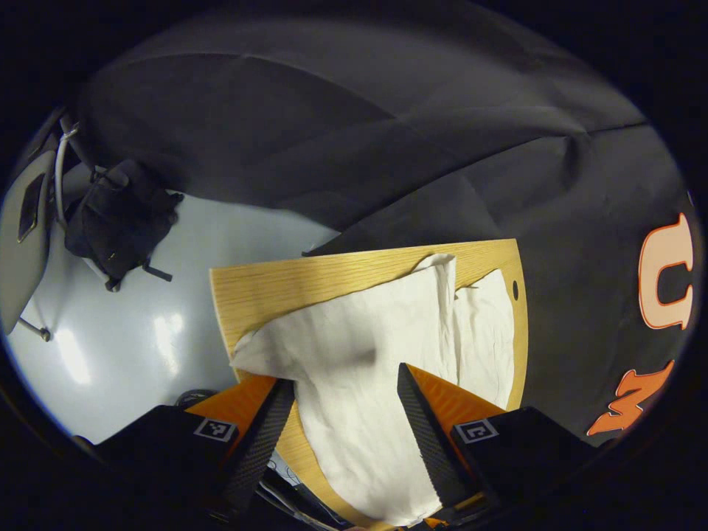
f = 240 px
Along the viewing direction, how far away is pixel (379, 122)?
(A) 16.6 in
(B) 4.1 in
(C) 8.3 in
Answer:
A
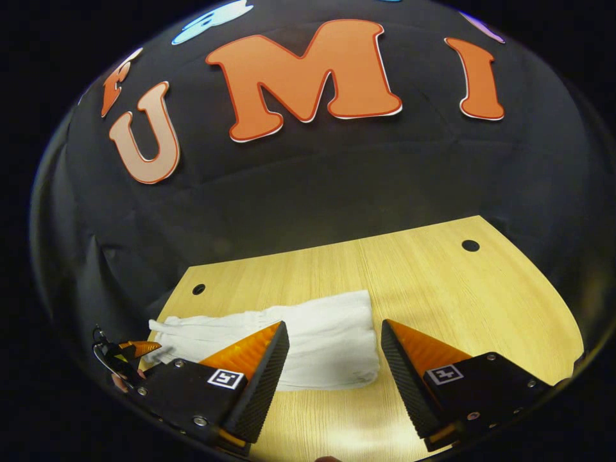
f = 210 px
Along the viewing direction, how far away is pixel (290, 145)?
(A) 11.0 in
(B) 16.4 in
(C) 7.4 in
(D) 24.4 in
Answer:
B
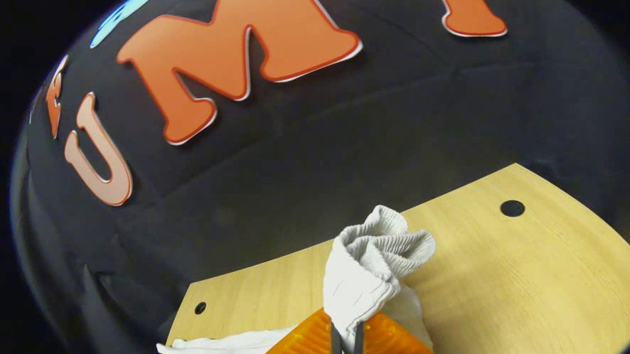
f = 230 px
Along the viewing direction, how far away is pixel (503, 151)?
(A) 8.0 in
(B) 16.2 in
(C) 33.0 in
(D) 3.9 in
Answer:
B
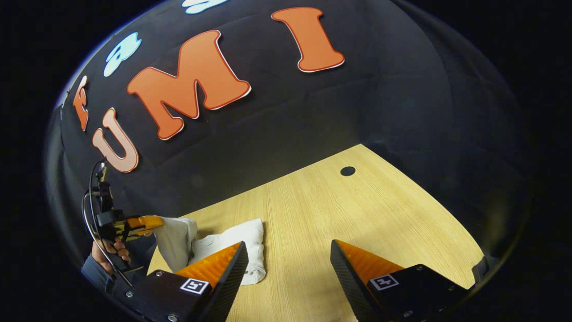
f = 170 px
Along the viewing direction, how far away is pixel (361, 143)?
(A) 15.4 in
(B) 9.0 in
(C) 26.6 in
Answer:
C
